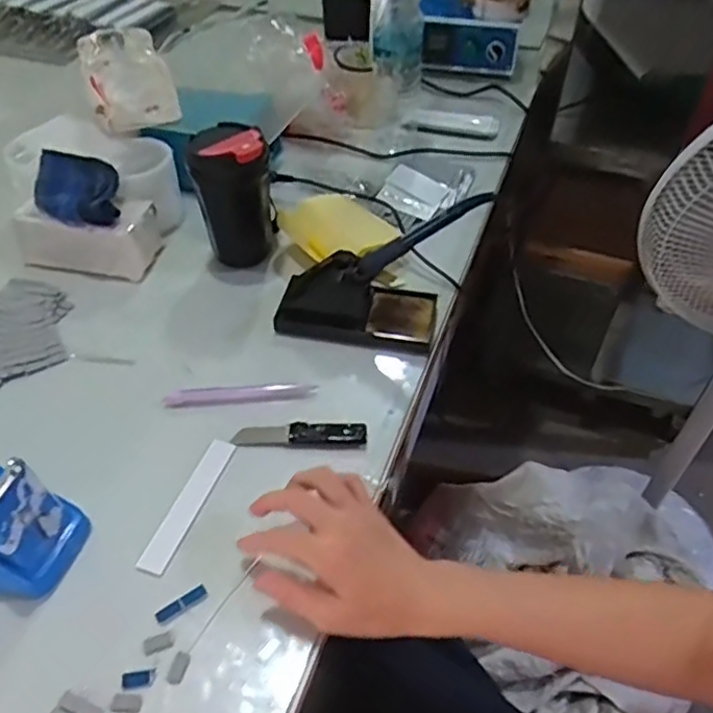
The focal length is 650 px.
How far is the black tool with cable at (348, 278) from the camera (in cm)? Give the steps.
Edge pixels: (288, 284), (495, 199)
Physical size across the line of sight ≈ 21.6 cm
Size in the image = sqrt((495 - 288)^2 + (284 - 199)^2) = 224 px
Depth = focal length * physical size / size in the image = 650 * 21.6 / 224 = 62.7 cm
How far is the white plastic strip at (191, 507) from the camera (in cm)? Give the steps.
Edge pixels: (225, 441), (147, 573)
Physical size across the line of sight ≈ 12.4 cm
Size in the image = sqrt((225 - 147)^2 + (573 - 441)^2) = 153 px
Depth = focal length * physical size / size in the image = 650 * 12.4 / 153 = 52.7 cm
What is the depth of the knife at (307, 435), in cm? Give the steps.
Edge pixels: (235, 435), (366, 435)
Physical size across the line of sight ≈ 11.6 cm
Size in the image = 366 - 235 = 131 px
Depth = focal length * physical size / size in the image = 650 * 11.6 / 131 = 57.6 cm
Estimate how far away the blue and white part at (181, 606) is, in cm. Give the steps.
Edge pixels: (156, 621), (206, 589)
Physical size across the line of sight ≈ 4.3 cm
Size in the image = sqrt((206 - 156)^2 + (621 - 589)^2) = 59 px
Depth = focal length * physical size / size in the image = 650 * 4.3 / 59 = 47.4 cm
